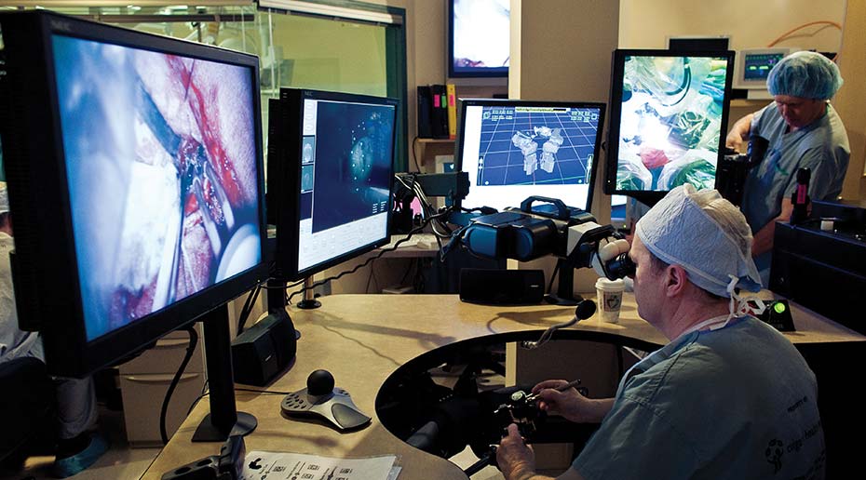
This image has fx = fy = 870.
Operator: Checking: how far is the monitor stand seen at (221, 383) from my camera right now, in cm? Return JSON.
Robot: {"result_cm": 141.8}
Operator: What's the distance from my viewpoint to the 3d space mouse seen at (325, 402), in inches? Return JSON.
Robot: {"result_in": 59.9}
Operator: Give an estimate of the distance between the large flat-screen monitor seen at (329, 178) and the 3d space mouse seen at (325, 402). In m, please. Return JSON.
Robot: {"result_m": 0.468}
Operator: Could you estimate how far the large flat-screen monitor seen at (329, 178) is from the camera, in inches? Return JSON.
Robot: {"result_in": 68.9}
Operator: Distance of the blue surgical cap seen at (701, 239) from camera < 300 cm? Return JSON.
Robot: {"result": true}
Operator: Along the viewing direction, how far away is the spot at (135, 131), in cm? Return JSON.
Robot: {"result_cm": 112.9}
